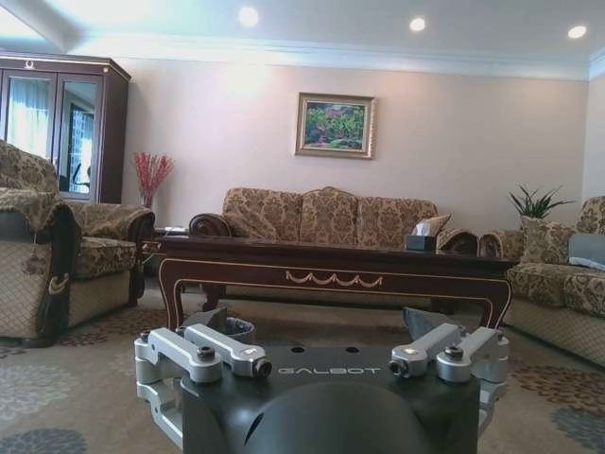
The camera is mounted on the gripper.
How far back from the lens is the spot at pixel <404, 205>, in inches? 137.2 in
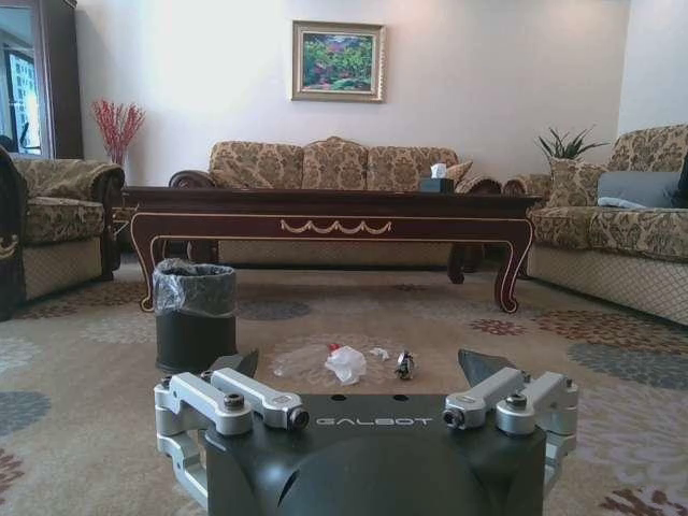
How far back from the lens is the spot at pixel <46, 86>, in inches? 123.3 in
